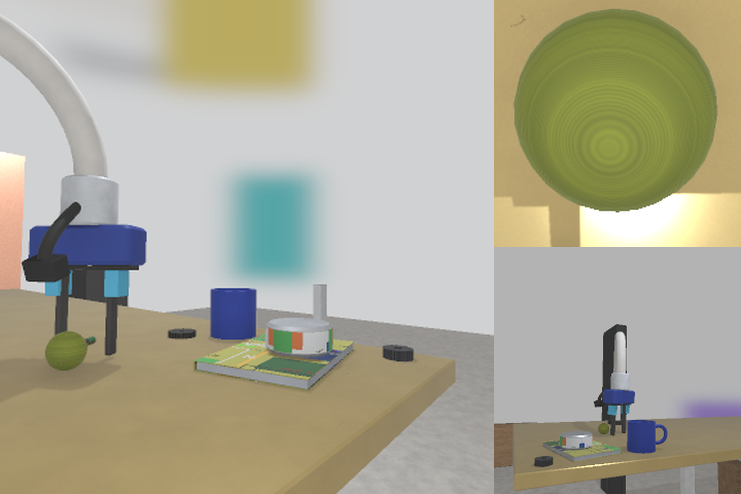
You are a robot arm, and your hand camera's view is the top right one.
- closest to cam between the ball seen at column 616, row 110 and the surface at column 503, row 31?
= ball seen at column 616, row 110
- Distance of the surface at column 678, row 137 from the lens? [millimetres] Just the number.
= 66
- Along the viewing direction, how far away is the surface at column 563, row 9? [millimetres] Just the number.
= 99
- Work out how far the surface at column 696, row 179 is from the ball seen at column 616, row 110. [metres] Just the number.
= 0.057
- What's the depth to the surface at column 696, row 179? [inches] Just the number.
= 4.4
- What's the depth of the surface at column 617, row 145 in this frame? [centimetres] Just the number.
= 6.3
